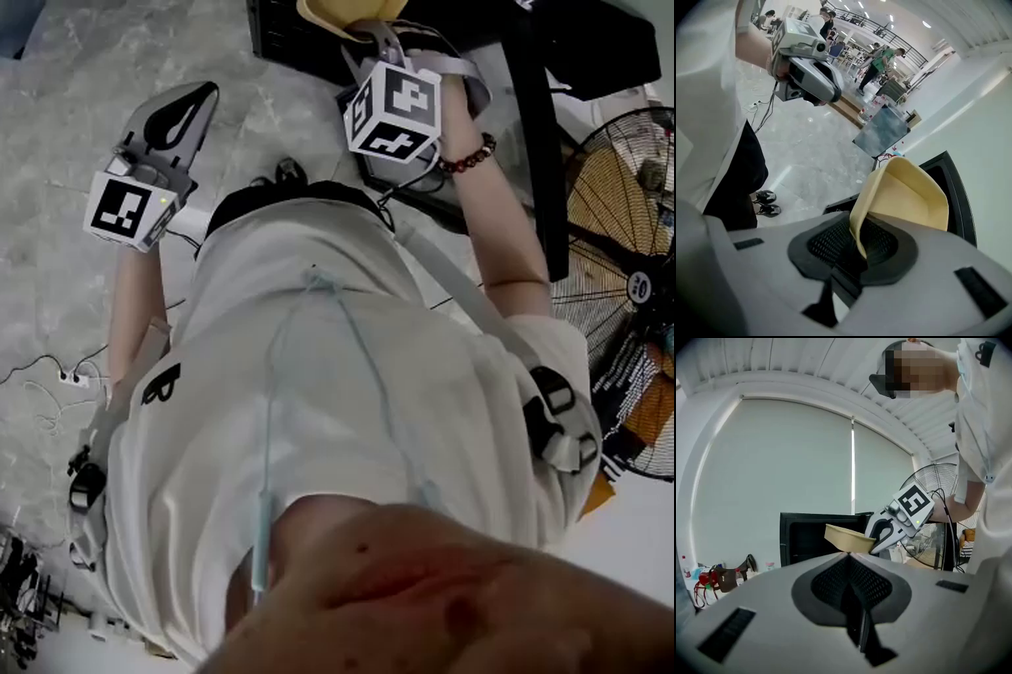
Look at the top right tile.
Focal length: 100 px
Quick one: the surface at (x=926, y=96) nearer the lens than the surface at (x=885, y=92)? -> Yes
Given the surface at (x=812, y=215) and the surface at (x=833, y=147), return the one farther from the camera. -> The surface at (x=833, y=147)
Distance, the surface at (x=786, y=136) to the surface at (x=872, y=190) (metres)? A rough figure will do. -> 1.4 meters
